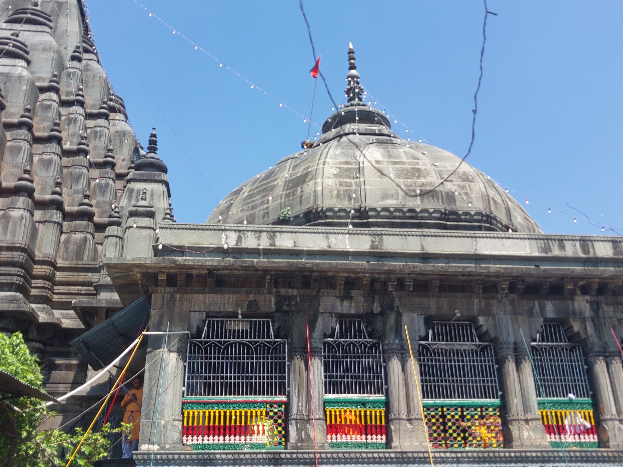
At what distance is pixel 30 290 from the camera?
18893 millimetres

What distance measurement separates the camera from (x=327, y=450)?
11.6m

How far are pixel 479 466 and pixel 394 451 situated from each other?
166cm

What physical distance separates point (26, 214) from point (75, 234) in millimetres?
1755

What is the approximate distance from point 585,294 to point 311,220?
297 inches

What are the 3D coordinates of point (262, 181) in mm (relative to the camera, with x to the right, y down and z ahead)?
(-1695, -1823, 21893)

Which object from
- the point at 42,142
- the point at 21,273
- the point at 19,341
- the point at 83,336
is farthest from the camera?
the point at 42,142

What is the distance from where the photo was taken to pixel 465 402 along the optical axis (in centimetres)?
1261

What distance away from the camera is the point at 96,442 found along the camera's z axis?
39.2ft

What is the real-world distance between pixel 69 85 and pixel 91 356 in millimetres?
14057

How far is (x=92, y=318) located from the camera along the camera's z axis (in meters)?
17.9

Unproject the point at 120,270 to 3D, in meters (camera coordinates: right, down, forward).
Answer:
(-3.75, 0.72, 12.25)

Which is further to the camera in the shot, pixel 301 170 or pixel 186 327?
pixel 301 170

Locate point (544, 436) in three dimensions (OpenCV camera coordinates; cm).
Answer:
(453, 395, 1242)

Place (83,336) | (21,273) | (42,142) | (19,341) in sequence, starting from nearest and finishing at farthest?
(19,341) < (83,336) < (21,273) < (42,142)

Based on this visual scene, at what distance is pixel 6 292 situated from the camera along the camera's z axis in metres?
17.9

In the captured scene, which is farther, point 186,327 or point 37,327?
point 37,327

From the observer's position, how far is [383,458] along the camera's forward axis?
1174 centimetres

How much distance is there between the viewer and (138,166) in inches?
769

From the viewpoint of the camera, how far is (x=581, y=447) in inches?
495

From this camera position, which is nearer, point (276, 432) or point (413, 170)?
point (276, 432)

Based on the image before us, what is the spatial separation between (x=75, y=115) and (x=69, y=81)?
80.0 inches

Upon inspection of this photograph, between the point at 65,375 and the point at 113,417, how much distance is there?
2603 millimetres
